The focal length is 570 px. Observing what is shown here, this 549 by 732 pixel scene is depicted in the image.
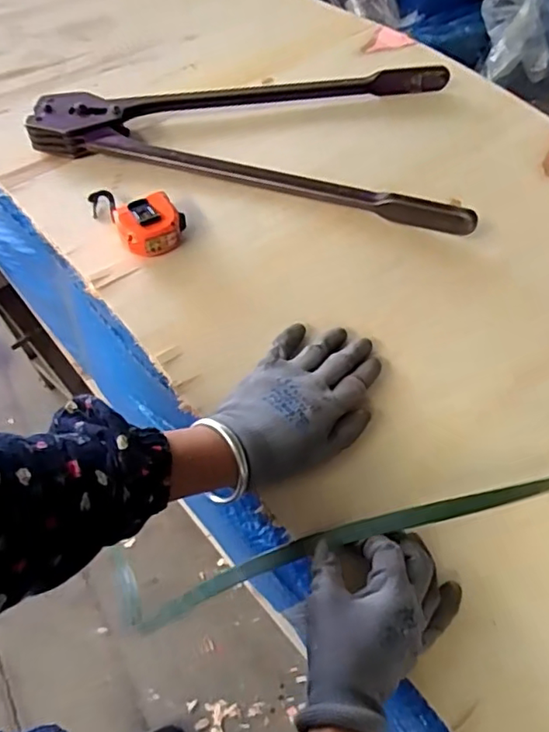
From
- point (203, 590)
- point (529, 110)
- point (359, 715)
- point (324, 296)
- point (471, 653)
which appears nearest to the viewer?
point (359, 715)

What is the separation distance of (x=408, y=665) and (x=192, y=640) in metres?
1.13

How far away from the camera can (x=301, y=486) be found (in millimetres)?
484

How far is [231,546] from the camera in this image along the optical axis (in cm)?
55.9

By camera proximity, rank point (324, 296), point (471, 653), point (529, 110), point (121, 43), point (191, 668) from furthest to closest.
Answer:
point (191, 668) → point (121, 43) → point (529, 110) → point (324, 296) → point (471, 653)

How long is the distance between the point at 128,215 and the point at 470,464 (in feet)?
1.32

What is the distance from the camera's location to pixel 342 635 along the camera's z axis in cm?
35.8

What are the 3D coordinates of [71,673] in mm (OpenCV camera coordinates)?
(-467, 710, 1321)

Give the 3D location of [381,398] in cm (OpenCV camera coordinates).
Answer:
(9.9, 3.0, 52.4)

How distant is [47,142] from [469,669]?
2.257 feet

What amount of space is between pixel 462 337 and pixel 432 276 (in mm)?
81

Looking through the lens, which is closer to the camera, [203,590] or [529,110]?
[203,590]

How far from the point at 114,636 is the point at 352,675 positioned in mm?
1209

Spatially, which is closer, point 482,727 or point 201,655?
point 482,727

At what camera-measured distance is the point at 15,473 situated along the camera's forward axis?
1.111 ft

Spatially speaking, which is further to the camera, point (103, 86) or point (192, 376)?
point (103, 86)

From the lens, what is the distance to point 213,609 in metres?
1.41

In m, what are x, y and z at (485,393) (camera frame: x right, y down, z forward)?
(0.201, 0.026, 0.539)

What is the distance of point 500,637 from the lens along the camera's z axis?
434mm

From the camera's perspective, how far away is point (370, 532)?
0.44 meters

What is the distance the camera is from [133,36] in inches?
34.64

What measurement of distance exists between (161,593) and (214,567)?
14.6 cm

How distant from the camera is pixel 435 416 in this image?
1.716ft
